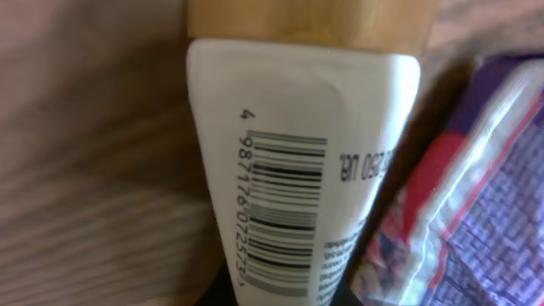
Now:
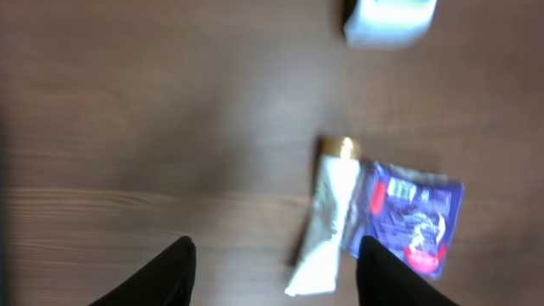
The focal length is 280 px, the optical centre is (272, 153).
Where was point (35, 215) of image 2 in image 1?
out of view
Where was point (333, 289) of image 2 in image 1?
out of view
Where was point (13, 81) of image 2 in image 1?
out of view
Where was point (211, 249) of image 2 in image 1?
out of view
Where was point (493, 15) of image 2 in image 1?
out of view
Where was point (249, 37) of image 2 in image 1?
out of view
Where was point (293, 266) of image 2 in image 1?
out of view
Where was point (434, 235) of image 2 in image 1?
out of view
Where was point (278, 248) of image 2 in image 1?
out of view
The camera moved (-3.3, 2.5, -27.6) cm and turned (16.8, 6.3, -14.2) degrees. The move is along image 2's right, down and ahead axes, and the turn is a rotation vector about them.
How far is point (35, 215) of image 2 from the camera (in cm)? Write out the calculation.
Same point in image 1: out of view, so can't triangulate
Depth ≈ 34.0 cm
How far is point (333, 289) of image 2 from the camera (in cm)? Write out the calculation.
Same point in image 1: out of view, so can't triangulate
Depth ≈ 39.5 cm
